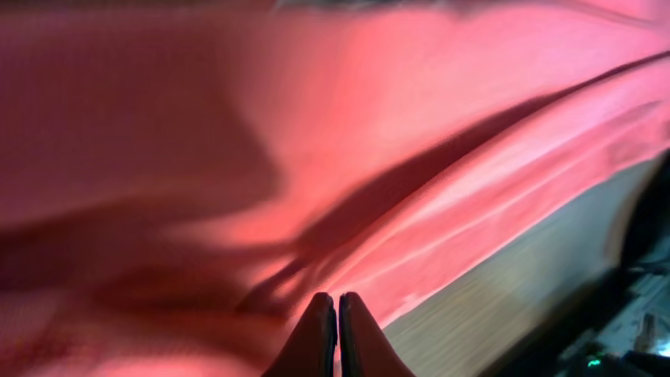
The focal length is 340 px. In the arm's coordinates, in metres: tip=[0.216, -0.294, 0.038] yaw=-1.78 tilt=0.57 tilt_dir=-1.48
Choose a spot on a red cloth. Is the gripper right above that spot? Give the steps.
Red cloth: at (208, 125)
Going straight down, the gripper lands at: (276, 248)
Offset right in the image ≈ -0.020 m
Offset up in the image ≈ 0.048 m
Image right, in the arm's axes = (cos(yaw), sin(yaw)) = (cos(-1.78), sin(-1.78)) = (-0.208, -0.978)
Image up, in the arm's axes = (-sin(yaw), cos(yaw)) = (0.978, -0.208)
Move = offset right × image right + offset up × image up = -0.020 × (-0.208, -0.978) + 0.048 × (0.978, -0.208) = (0.051, 0.010) m
Target = tip + move = (0.216, -0.294) + (0.051, 0.010) = (0.267, -0.284) m
Distance to move = √(0.051² + 0.010²) = 0.052 m
Lined up (within 0.02 m)? 0.052 ≥ 0.02, so no
